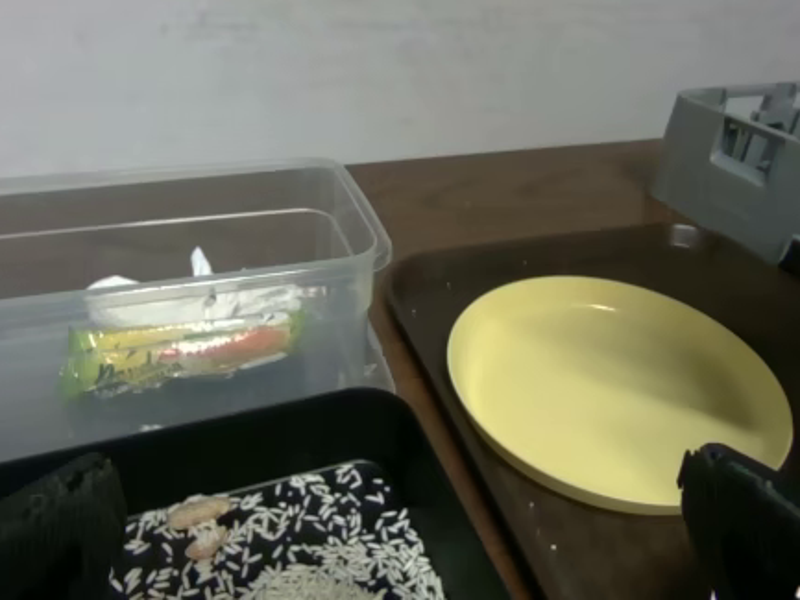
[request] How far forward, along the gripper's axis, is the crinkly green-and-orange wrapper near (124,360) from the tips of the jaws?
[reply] 5.7 in in the pointing direction.
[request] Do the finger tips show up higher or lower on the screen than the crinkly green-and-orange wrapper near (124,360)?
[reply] The finger tips are lower in the picture.
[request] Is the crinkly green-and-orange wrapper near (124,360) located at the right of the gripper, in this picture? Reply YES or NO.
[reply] NO.
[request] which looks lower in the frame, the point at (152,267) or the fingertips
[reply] In the frame, the fingertips appear lower than the point at (152,267).
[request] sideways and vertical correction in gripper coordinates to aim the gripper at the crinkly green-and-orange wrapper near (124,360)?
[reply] Move the gripper 4.6 in left and 3.0 in down.
